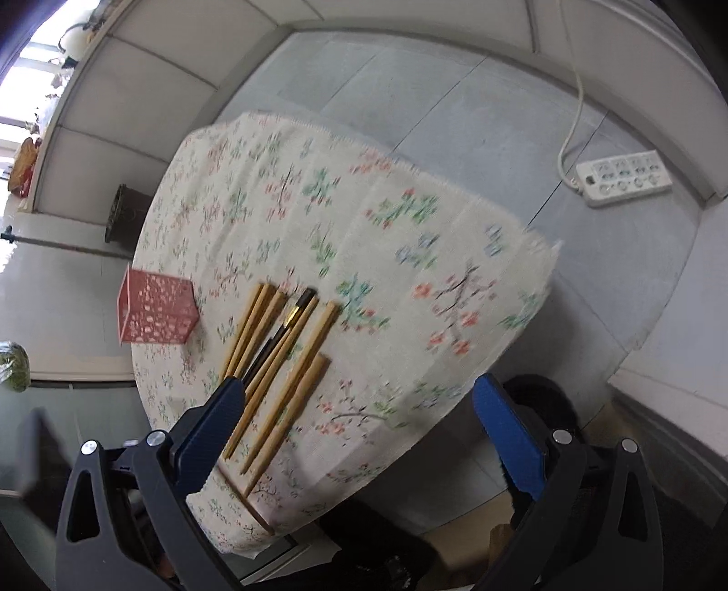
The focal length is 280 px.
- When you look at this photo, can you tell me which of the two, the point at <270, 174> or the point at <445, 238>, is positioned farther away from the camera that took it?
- Farther: the point at <270, 174>
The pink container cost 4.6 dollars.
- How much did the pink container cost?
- It cost 4.6 dollars.
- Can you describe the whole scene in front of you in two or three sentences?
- I'm looking down at a surface covered with a flowered cloth, with several tan sticks and a black one lying side by side near my left finger. A pink, basket-like container stands near the edge of the cloth. Beyond it is a grey tiled floor with a power strip and its cord.
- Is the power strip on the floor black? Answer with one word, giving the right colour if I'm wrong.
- White.
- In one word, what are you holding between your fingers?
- Nothing.
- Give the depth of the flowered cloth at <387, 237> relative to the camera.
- 7.9 inches.
